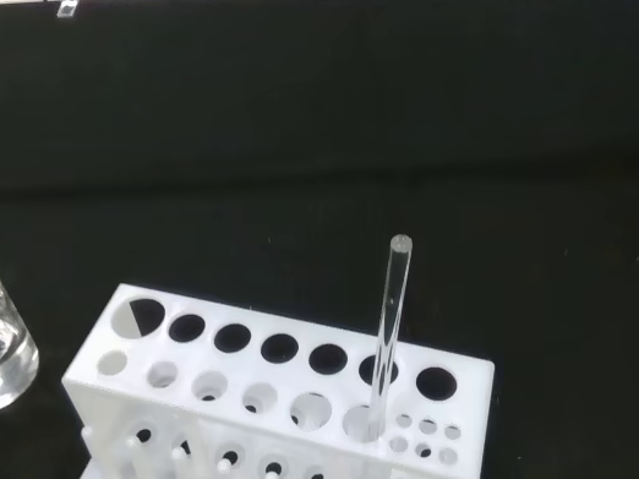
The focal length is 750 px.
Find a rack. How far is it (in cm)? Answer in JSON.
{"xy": [283, 393], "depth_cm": 40.0}
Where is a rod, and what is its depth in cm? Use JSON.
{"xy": [389, 320], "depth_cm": 29.2}
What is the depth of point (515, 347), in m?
0.517
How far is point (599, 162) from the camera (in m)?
0.648
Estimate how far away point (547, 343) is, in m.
0.518
